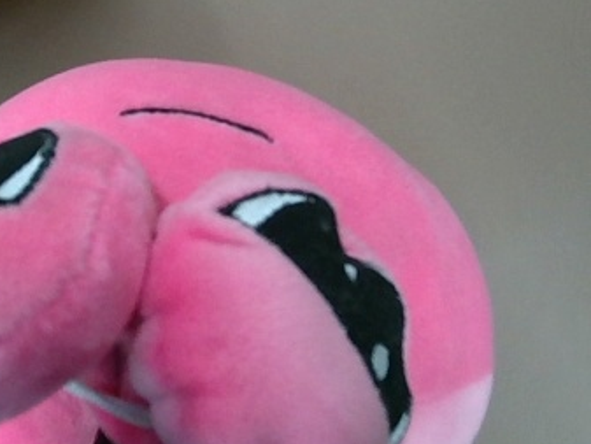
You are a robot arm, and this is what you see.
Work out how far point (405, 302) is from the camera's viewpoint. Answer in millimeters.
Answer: Somewhere near 146 mm.
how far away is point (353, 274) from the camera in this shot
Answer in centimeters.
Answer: The depth is 10.9 cm.
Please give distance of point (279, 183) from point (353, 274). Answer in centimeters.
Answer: Just about 1.9 cm.
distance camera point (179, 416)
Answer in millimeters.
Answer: Maybe 92 mm.
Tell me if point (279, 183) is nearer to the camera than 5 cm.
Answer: No
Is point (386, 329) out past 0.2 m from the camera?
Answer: No
